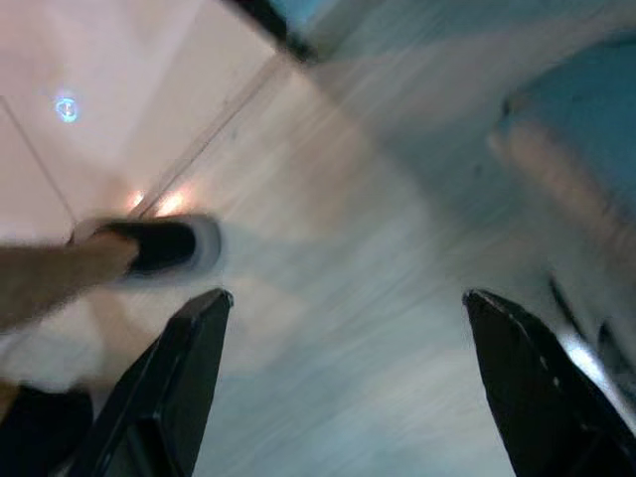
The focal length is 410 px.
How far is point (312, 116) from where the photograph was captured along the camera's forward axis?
49.9cm

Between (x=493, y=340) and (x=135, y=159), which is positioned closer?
(x=493, y=340)

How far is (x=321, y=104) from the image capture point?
0.495 meters

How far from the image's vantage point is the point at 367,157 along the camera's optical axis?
478 millimetres

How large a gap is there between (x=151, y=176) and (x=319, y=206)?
0.853ft

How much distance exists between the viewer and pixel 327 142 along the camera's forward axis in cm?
49.3

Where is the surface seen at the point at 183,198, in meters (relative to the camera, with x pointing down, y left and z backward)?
(-0.054, 0.190, -0.565)

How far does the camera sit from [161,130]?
0.576m

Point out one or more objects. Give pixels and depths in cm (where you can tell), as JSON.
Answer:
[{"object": "pale floor", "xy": [379, 329], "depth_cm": 47.9}, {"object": "dark shoe", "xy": [160, 244]}]

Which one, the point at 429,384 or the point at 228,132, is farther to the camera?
the point at 228,132

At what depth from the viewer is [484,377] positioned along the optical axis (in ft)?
0.334

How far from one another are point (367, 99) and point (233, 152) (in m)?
0.187

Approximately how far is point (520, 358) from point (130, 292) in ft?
2.026

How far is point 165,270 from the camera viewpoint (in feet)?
1.719

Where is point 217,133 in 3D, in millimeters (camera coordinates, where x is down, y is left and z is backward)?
(-139, 138, -544)

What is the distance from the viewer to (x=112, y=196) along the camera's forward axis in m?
0.607

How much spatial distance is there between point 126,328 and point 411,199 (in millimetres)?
458

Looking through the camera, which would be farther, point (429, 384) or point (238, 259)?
point (238, 259)
